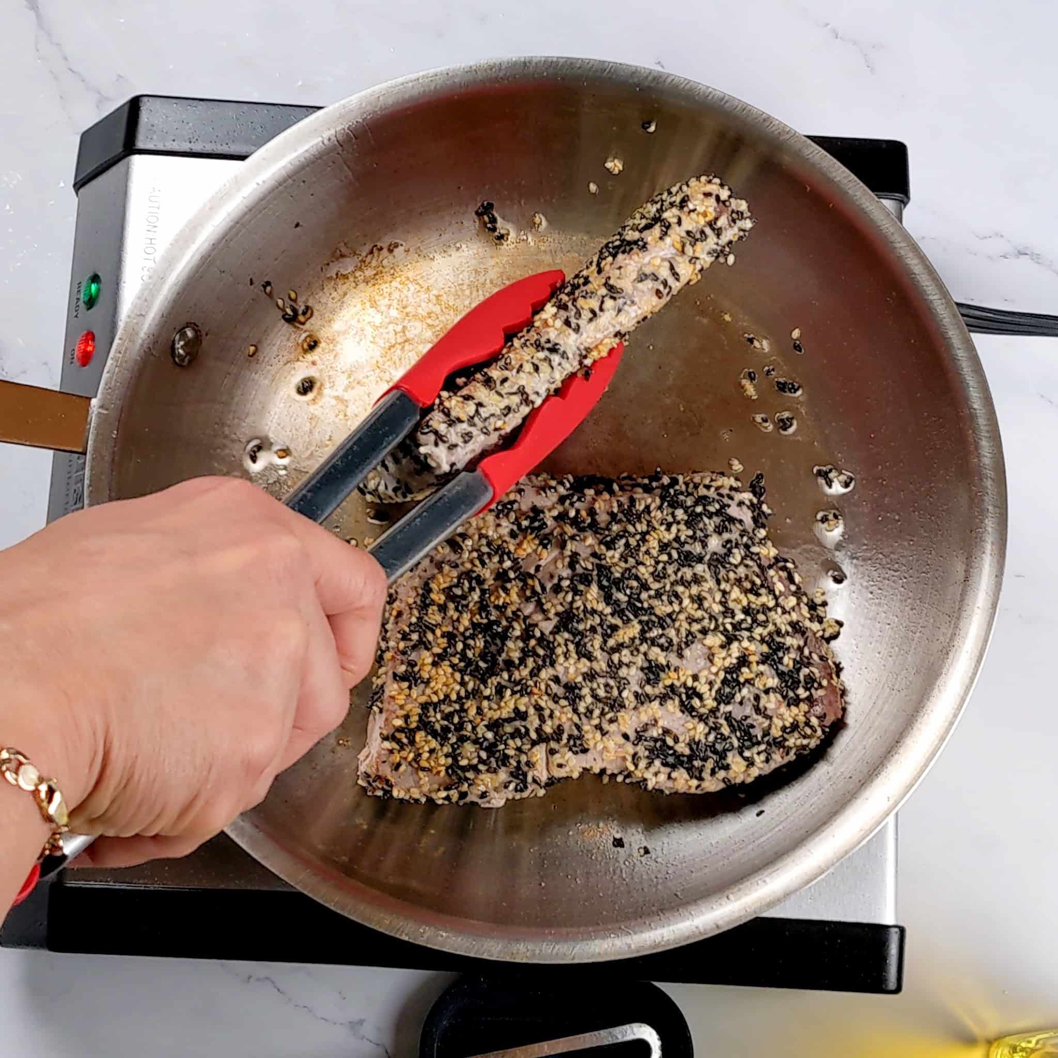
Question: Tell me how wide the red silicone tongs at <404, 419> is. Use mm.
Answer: 41 mm.

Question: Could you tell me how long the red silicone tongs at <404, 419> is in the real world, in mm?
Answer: 225 mm.

